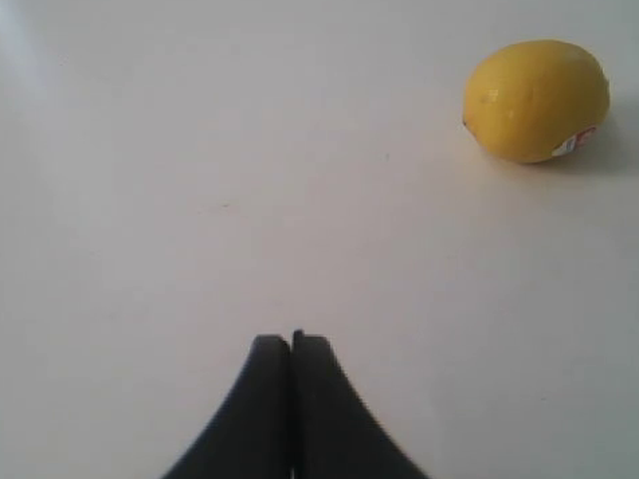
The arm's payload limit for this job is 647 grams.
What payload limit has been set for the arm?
647 grams
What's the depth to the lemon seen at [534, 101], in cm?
28.5
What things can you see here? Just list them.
Yellow lemon-like fruit, pale surface, dark gripper fingers
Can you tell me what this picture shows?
A yellow fruit that looks like a lemon, with a small sticker on it, sits on a plain pale surface, with dark gripper fingers at the bottom edge.
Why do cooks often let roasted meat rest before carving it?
Resting helps the meat hold on to its juices when it is cut.
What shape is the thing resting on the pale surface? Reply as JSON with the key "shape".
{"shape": "oval"}
